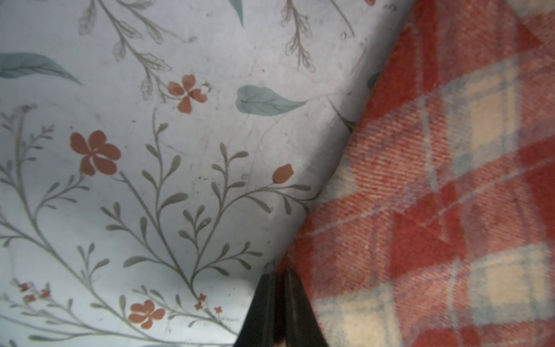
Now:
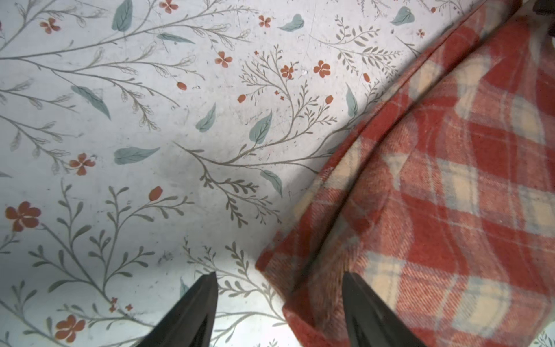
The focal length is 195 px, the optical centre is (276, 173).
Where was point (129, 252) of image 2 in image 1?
[231, 245]
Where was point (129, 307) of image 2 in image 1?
[218, 310]
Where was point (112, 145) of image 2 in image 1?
[237, 76]
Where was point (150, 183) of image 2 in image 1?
[278, 157]
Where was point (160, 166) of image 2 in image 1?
[298, 134]
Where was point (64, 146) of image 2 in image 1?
[164, 55]
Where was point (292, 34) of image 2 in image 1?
out of view
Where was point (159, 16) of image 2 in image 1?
out of view
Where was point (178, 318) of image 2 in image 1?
on the gripper
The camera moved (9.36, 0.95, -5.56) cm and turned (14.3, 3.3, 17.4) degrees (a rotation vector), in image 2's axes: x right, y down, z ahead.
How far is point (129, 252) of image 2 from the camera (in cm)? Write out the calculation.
Same point in image 1: (231, 245)
Lens distortion: small
With the camera's turn undone = (231, 245) rotated by (-14.3, -3.3, -17.4) degrees = (247, 323)
Shift in x = 247 - 129 = 118 px
Pixels from centre = 247 - 276 = -29 px
Depth = (focal length * move right - pixels from centre * move ahead) / shift = (195 * 9.36 - (-29) * (-5.56)) / 118 = (1825.2 - 161.24) / 118 = 1663.96 / 118 = 14.1 cm
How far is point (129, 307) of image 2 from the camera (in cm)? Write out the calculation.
Same point in image 1: (218, 310)
Lens distortion: small, but non-square pixels can throw off triangulation
Depth ~ 13.7 cm
